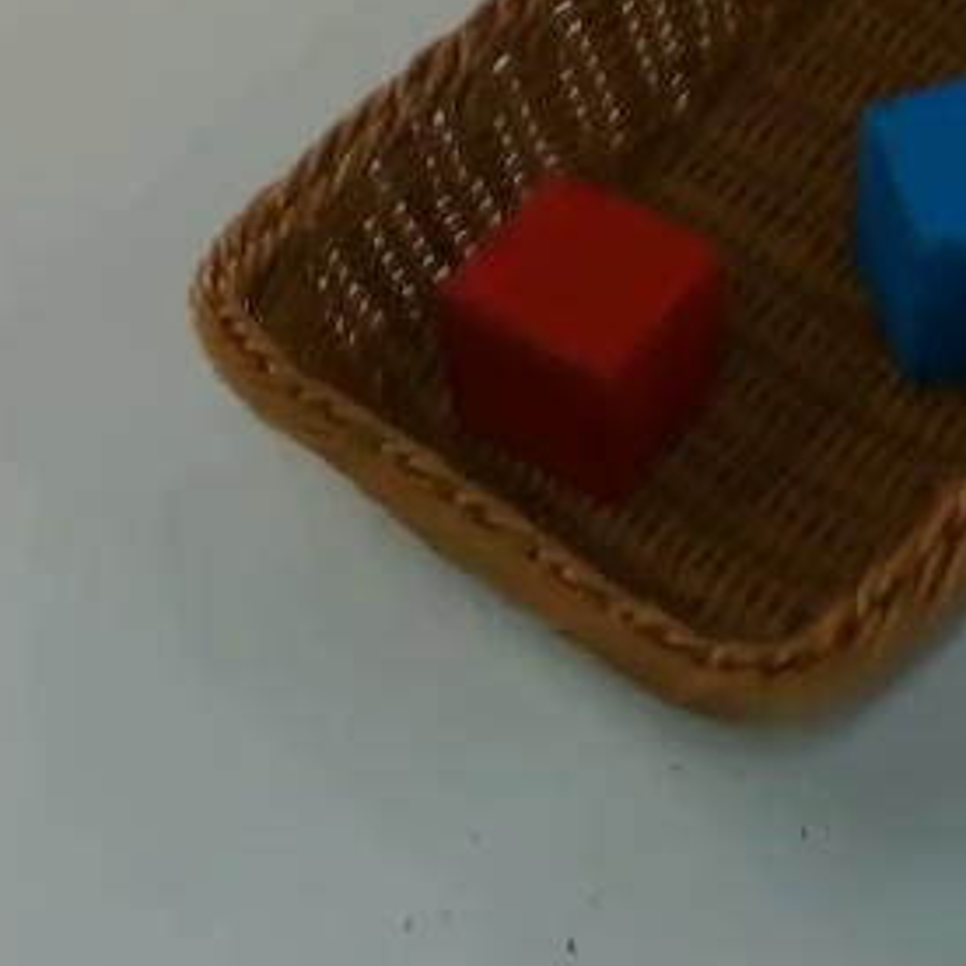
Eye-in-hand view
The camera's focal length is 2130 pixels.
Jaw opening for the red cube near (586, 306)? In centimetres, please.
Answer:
7.2
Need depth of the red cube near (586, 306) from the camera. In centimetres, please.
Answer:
49.9
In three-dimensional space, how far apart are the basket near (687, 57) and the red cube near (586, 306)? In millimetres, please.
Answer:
130
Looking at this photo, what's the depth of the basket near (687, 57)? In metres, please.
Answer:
0.589
